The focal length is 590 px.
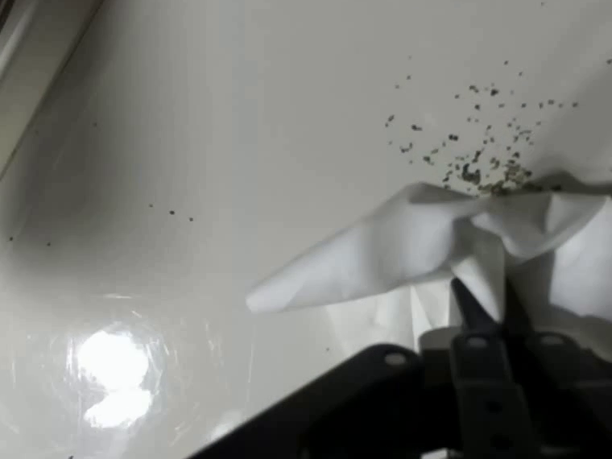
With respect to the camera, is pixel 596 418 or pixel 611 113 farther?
pixel 611 113

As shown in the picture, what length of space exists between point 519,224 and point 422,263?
2.7cm

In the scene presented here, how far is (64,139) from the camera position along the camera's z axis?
0.223m

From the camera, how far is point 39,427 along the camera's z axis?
217 mm

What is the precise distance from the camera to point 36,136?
228 mm

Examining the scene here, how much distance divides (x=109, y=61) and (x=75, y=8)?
5.6 centimetres

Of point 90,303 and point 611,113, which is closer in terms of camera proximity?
point 611,113

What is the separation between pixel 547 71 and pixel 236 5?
10.4 centimetres

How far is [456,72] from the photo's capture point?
17.8 centimetres

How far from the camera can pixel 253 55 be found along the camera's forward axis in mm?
201

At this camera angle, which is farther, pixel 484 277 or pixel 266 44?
pixel 266 44

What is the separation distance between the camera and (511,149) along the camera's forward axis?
171 mm

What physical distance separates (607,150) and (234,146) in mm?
116

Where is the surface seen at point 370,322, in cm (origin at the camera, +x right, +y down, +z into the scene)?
(2.0, 2.9, 18.1)

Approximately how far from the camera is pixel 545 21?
0.170m

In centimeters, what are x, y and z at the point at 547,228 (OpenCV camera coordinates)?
(6.2, 0.0, 14.6)

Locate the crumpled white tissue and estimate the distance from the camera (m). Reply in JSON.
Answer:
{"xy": [389, 251], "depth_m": 0.151}

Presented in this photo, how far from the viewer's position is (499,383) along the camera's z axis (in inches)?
4.03
